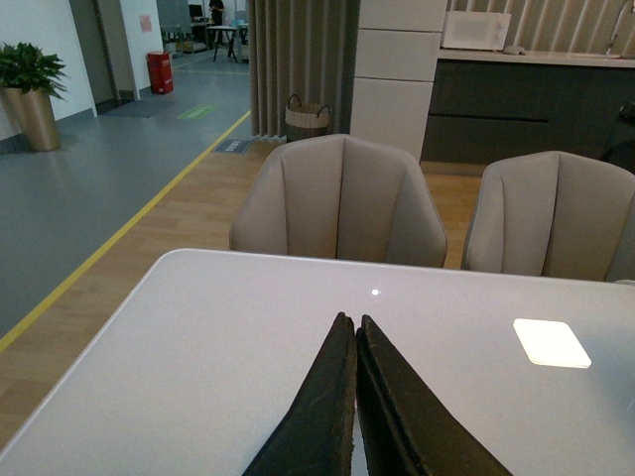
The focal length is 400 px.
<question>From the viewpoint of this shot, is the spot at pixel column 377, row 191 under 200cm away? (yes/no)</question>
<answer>yes</answer>
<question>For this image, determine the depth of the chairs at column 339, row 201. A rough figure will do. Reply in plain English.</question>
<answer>The chairs at column 339, row 201 appears at a camera distance of 91cm.</answer>
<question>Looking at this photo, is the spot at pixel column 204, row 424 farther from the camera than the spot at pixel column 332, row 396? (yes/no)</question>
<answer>yes</answer>
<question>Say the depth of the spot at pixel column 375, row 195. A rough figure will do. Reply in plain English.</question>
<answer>The camera is separated from the spot at pixel column 375, row 195 by 88cm.</answer>
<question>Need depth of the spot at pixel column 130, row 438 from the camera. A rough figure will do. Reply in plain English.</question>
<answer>The distance from the camera to the spot at pixel column 130, row 438 is 45cm.</answer>
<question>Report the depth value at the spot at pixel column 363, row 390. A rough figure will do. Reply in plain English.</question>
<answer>The z-distance from the camera to the spot at pixel column 363, row 390 is 8cm.</answer>
